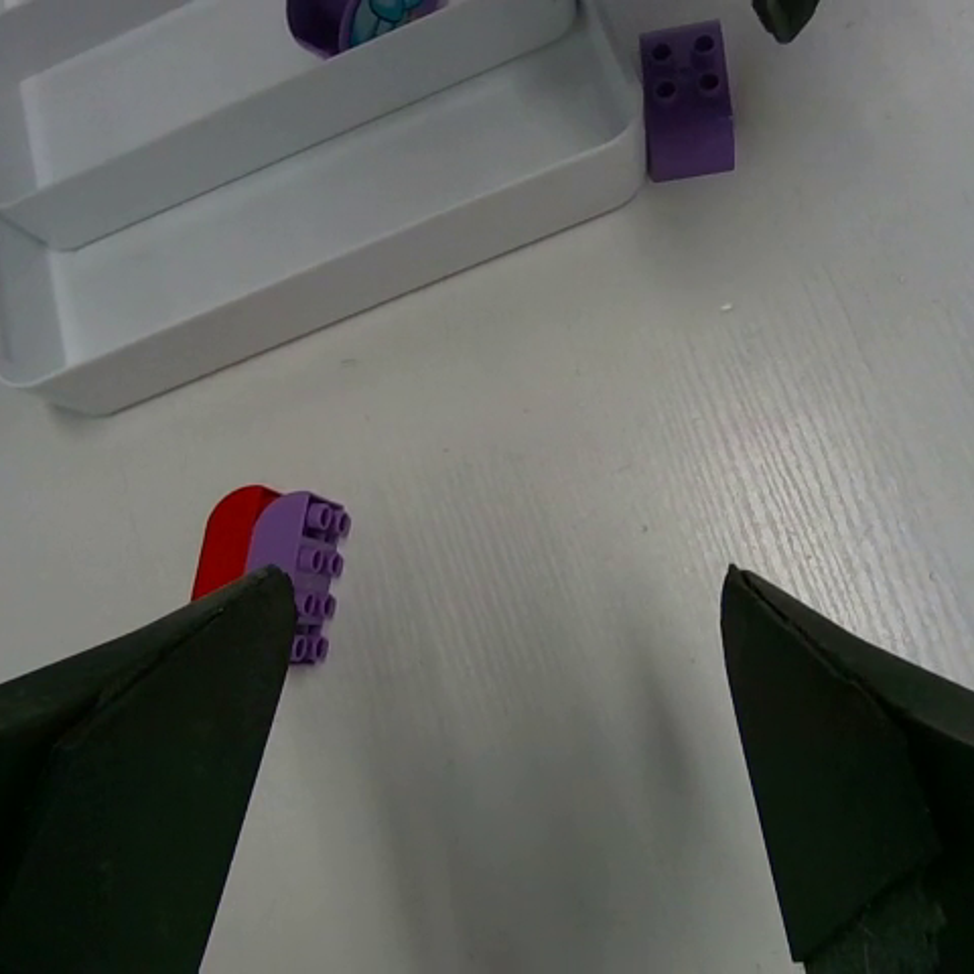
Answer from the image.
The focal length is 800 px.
### how far is the purple lego near (686,80) off the gripper centerline, left or right?
Right: 2.4 inches.

### how far ahead of the gripper tips is the purple lego near (686,80) along its axis
Approx. 9.0 inches.

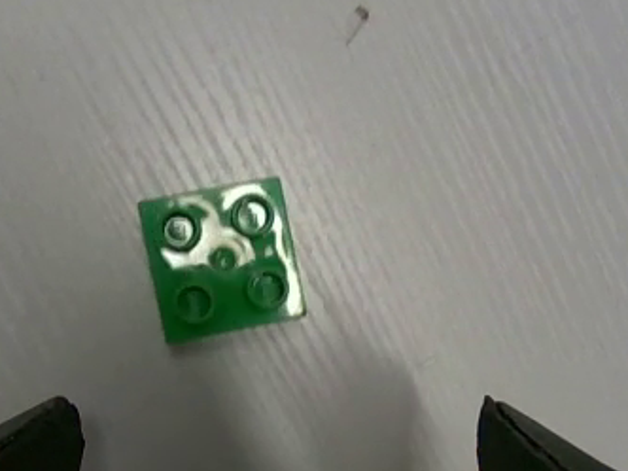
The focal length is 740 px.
### how far is the green lego off the gripper centerline, left or right?
Left: 0.5 inches.

### how far ahead of the gripper tips is the green lego along its axis
Approx. 1.3 inches.

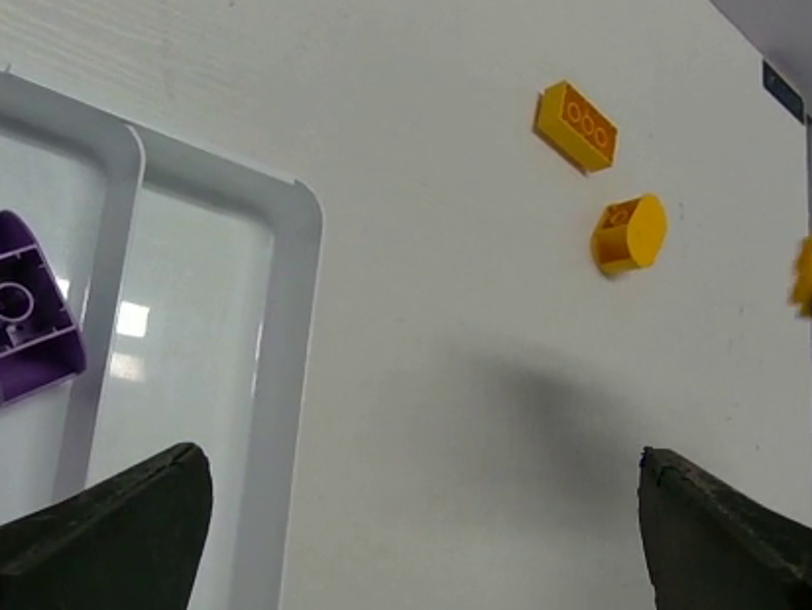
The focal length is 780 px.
### how far is the white tray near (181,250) off the gripper centerline, left or right?
Left: 4.6 inches.

### how far ahead of the gripper tips is the white tray along its axis
Approx. 7.1 inches.

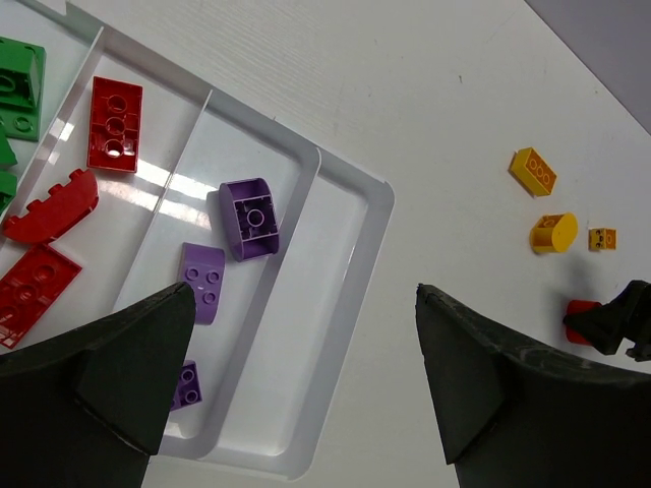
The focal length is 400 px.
### how far is the red lego near (116,104) off the gripper centerline, left or right?
Left: 5.5 inches.

### how far ahead of the gripper tips is the purple lego near (245,200) along its axis
Approx. 5.4 inches.

